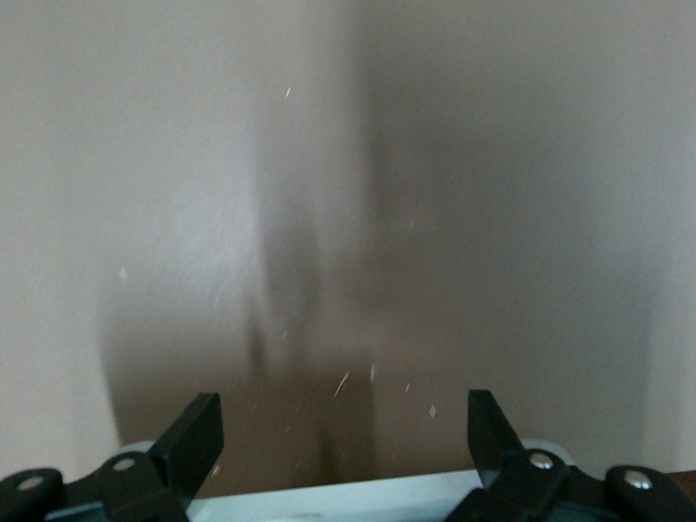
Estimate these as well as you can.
[request] For this image, is the surface at [85, 390] less than 50 cm away from the camera?
a) Yes
b) No
[reply] a
[request] Distance of the surface at [85, 390] relative to the surface at [417, 288]?
a) 95.8 cm
b) 46.1 cm
c) 199.0 cm
d) 22.2 cm
[reply] d
[request] From where this photo was taken, how far away is the surface at [544, 260]?
a) 132.5 cm
b) 46.0 cm
c) 78.1 cm
d) 27.1 cm
[reply] d
[request] What is the true 3D distance from the surface at [195, 52] to the surface at [544, 260]?
a) 24.5 cm
b) 17.1 cm
c) 49.8 cm
d) 34.9 cm
[reply] a
